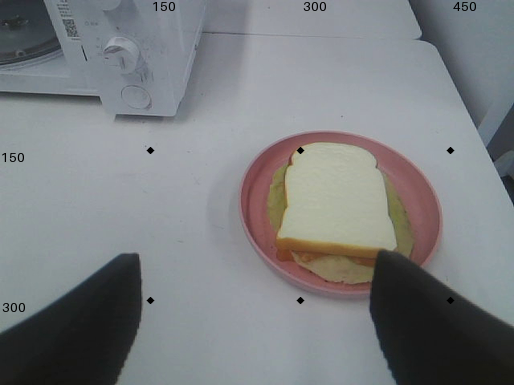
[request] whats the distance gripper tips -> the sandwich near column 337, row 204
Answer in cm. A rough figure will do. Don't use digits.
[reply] twenty-eight centimetres
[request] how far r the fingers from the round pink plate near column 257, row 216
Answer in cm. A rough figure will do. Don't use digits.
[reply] thirty-one centimetres
